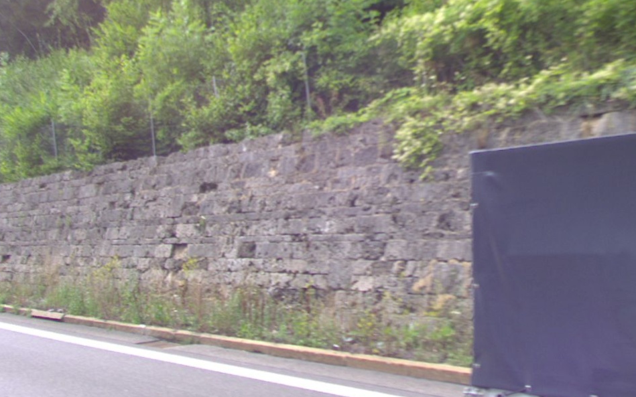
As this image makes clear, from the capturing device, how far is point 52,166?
19162 mm

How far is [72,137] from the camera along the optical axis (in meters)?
18.8

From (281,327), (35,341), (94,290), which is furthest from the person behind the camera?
(94,290)

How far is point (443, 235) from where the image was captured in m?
3.18

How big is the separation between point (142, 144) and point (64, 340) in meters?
6.57

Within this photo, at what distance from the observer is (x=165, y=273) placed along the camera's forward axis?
42.0ft

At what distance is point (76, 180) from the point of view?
1695 centimetres

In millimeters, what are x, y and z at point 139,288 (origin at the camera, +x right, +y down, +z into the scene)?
(-3403, 1686, 13173)

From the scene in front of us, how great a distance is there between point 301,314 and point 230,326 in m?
1.51

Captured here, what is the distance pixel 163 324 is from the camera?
11122mm

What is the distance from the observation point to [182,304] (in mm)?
10994

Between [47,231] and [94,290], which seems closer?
[94,290]

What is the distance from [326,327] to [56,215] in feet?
36.0

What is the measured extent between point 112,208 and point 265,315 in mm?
6654

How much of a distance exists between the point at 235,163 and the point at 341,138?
262 centimetres

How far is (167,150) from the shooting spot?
15.8 m

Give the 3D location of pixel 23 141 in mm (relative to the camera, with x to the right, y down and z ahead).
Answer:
(-8661, -1607, 20761)

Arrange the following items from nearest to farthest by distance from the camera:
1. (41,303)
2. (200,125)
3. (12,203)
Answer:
(200,125) < (41,303) < (12,203)

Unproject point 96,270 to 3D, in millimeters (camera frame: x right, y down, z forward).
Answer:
(-4063, 1307, 12714)

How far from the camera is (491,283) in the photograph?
2.93 metres

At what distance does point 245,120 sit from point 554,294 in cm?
1077

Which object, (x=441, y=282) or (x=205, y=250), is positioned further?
(x=205, y=250)

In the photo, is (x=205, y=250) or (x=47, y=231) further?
(x=47, y=231)
